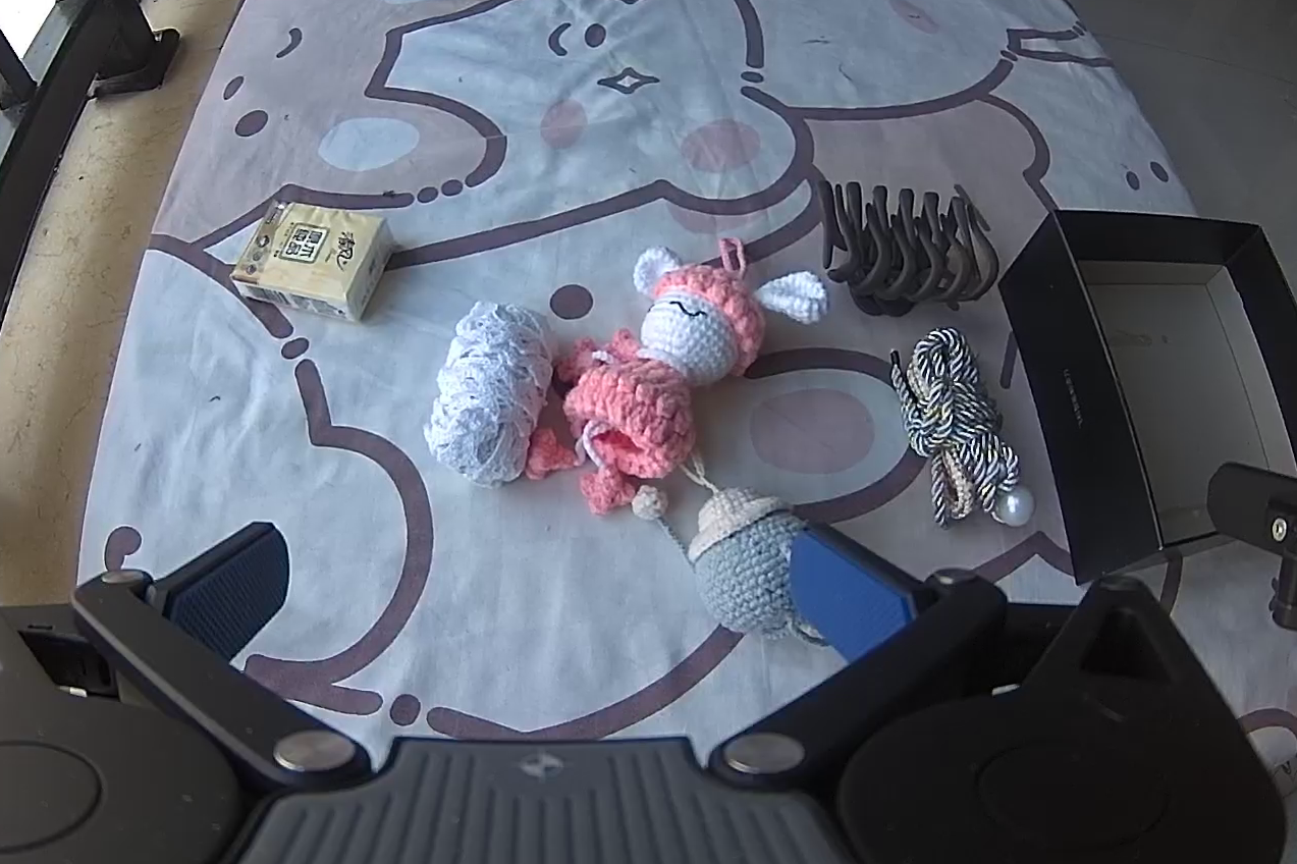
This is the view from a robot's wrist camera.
- Would it be a mistake to describe the pink crochet doll at (649, 380) as being to the right of the tissue pack at (315, 258) in this photo?
- No.
- Printing this photo line by line beginning at the top, would the grey crochet acorn at (741, 563) start printing later than the pink crochet doll at (649, 380)?
- Yes.
- Drawing a vertical divider line midway between the grey crochet acorn at (741, 563) and the white yarn ball at (488, 408), which side of it is the grey crochet acorn at (741, 563) on, right or left?
- Right.
- Would the claim 'the tissue pack at (315, 258) sits to the left of the pink crochet doll at (649, 380) from the camera's view' be a mistake?
- No.
- Drawing a vertical line through the grey crochet acorn at (741, 563), how many of the white yarn ball at (488, 408) and the grey crochet acorn at (741, 563) lie strictly to its right in the picture: none or one?
- None.
